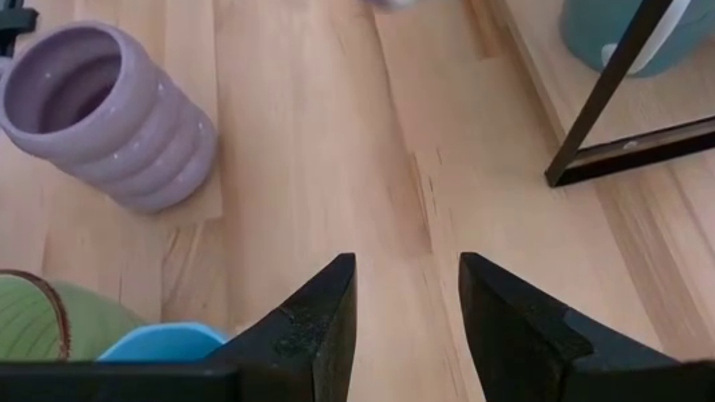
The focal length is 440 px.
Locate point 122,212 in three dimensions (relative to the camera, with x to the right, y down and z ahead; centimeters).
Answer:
(-17.5, 0.8, 33.0)

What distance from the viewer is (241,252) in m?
0.30

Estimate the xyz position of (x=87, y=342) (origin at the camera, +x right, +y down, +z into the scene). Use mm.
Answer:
(-119, 62, 196)

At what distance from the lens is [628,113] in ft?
0.80

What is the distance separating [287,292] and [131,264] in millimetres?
117

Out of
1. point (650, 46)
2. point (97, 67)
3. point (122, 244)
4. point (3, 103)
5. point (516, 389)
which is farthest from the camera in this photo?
point (122, 244)

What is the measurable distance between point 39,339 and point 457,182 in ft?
0.87

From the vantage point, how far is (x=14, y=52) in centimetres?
41.7

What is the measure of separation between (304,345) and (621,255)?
25.9 centimetres

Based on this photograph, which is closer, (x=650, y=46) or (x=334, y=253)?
(x=650, y=46)

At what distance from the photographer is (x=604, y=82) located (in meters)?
0.19

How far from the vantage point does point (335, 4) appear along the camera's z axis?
0.37 meters

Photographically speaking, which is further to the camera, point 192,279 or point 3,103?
point 192,279

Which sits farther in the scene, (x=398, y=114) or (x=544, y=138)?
(x=398, y=114)

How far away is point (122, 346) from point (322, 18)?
292 mm

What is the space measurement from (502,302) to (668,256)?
0.24 m

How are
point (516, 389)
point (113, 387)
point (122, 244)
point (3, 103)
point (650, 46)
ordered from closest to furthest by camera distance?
point (113, 387) < point (516, 389) < point (650, 46) < point (3, 103) < point (122, 244)

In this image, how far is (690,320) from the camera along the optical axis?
0.786ft

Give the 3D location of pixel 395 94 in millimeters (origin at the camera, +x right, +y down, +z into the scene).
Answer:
(29, -81, 329)

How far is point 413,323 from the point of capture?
26.6cm

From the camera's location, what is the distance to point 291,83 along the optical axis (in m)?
0.35

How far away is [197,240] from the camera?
31.1cm

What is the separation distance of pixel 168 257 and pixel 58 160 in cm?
9.7
